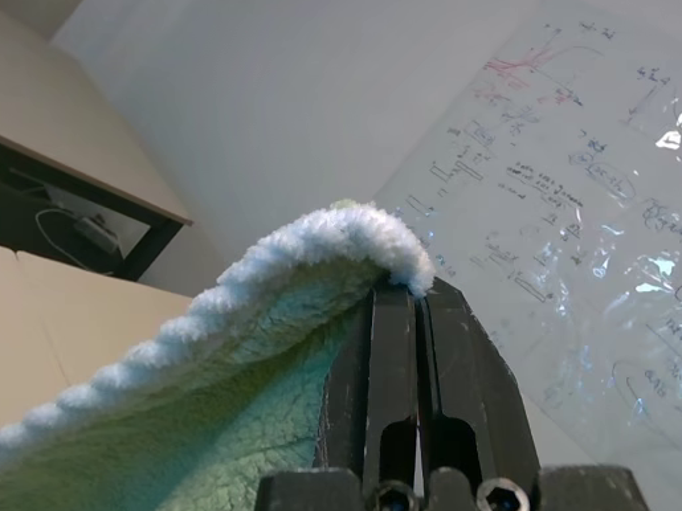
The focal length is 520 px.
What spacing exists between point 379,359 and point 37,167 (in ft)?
3.865

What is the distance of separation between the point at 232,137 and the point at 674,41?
136.9cm

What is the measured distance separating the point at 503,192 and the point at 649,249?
1.267 feet

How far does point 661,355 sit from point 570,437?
0.291 meters

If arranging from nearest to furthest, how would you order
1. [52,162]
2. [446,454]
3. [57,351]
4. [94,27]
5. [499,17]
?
[446,454]
[57,351]
[52,162]
[499,17]
[94,27]

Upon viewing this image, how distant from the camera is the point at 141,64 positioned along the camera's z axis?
2.082 meters

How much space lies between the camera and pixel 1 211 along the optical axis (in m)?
2.060

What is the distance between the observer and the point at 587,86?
137.3cm

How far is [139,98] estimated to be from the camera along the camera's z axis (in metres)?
2.058

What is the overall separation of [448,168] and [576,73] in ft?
1.404

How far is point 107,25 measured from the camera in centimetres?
216.3

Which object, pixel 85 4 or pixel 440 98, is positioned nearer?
pixel 440 98

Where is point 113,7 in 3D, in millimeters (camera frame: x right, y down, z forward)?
(-946, -1033, 2159)

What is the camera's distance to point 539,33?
1.451 meters

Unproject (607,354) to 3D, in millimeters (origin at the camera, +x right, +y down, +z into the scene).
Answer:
(650, 241, 1248)

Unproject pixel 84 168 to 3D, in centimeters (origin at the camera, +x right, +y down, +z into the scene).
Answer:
(-57.1, -19.3, 116.5)

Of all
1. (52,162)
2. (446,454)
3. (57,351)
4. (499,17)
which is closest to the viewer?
(446,454)

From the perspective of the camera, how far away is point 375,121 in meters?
1.623

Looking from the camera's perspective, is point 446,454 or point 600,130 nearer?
point 446,454

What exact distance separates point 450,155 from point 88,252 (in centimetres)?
163.2

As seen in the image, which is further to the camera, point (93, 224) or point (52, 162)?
point (93, 224)

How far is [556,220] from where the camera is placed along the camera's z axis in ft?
4.427

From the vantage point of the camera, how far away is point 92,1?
7.251ft
